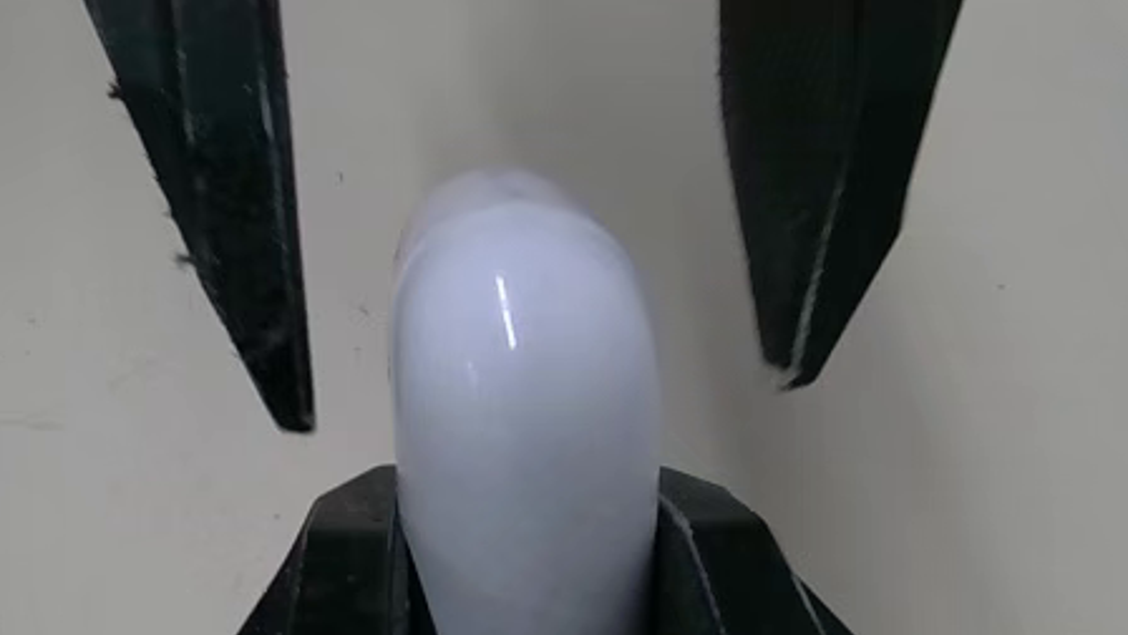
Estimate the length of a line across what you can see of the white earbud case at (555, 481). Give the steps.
Real span ~ 2.0 cm
Opposite edges: (399, 489), (658, 477)
Span in the image = sqrt((658 - 399)**2 + (489 - 477)**2) = 259 px
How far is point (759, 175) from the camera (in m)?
0.09
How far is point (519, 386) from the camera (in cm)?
6.8
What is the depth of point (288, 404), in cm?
7.9
